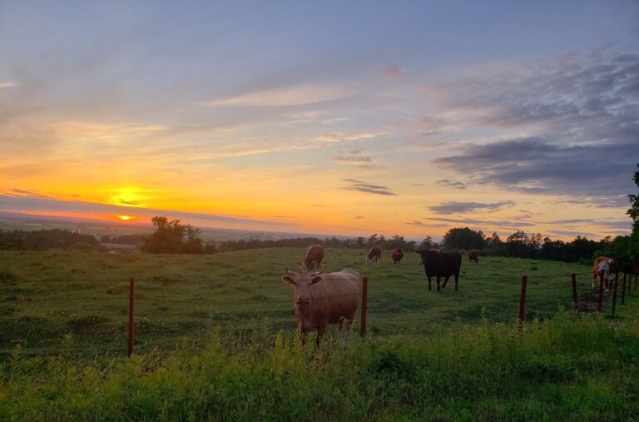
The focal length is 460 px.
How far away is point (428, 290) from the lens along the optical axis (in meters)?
22.7

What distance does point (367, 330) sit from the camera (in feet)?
41.3

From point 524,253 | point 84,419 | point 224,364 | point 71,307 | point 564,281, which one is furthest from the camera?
point 524,253

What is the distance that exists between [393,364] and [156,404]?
3.74 m

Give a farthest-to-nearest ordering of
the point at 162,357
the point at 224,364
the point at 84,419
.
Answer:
the point at 162,357
the point at 224,364
the point at 84,419

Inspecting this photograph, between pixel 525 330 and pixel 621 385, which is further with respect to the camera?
pixel 525 330

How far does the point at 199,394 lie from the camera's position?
5668 millimetres

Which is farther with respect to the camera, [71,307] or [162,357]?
[71,307]

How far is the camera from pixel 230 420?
5.54 metres

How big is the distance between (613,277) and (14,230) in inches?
2157

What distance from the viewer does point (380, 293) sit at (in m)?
19.9

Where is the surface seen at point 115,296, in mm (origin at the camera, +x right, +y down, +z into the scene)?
(-7376, 3095, 16531)

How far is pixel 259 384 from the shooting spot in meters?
6.16

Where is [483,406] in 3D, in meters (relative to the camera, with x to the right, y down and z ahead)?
(2.28, 2.72, 6.36)

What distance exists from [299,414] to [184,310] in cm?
1013

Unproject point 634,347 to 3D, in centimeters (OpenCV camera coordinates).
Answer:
(627, 272, 912)

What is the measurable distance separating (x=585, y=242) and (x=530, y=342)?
2843 inches

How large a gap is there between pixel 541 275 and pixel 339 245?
37243mm

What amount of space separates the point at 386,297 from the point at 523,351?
1067 cm

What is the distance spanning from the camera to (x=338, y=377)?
22.5ft

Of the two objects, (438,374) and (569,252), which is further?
(569,252)

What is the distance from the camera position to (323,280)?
1138 cm

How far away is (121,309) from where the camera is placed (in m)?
14.5
